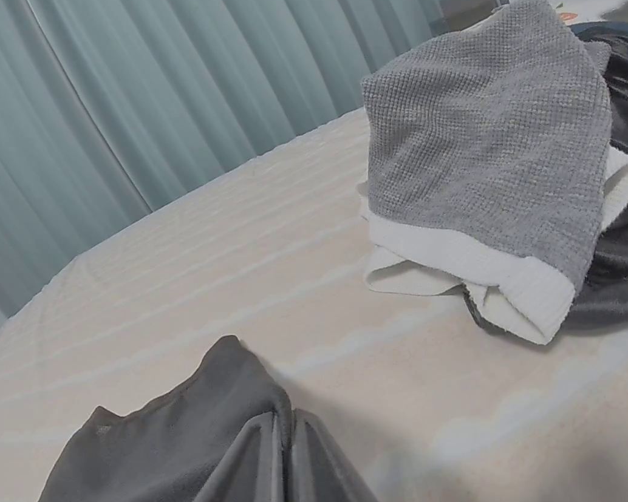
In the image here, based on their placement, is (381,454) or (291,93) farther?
(291,93)

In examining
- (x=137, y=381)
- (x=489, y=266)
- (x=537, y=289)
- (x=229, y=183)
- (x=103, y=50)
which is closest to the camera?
(x=537, y=289)

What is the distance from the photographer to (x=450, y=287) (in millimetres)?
178

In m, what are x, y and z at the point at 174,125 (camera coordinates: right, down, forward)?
(-0.617, -0.569, 1.267)

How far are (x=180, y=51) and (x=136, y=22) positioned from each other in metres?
0.251

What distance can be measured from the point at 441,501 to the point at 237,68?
1449 millimetres

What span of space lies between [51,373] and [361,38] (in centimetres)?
150.3

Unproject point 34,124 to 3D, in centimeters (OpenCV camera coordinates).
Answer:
(-140.1, -65.8, 116.2)

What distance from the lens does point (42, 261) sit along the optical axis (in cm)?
150.3

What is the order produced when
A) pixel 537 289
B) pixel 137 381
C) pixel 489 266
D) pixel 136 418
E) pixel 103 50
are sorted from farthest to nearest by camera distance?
1. pixel 103 50
2. pixel 137 381
3. pixel 136 418
4. pixel 489 266
5. pixel 537 289

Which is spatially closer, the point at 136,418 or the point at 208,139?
the point at 136,418

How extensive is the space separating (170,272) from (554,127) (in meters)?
0.457

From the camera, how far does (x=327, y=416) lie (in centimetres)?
14.6

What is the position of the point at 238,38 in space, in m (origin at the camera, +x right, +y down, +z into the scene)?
(-0.294, -0.894, 1.144)

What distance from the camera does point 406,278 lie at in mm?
205

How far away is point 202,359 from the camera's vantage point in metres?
0.205

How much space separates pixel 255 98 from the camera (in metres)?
1.259

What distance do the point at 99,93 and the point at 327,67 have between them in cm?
105.0

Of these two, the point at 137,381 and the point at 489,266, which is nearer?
the point at 489,266

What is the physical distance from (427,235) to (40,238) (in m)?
2.075

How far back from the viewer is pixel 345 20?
45.54 inches

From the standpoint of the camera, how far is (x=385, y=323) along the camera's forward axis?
7.29 inches

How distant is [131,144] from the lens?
1.280 m
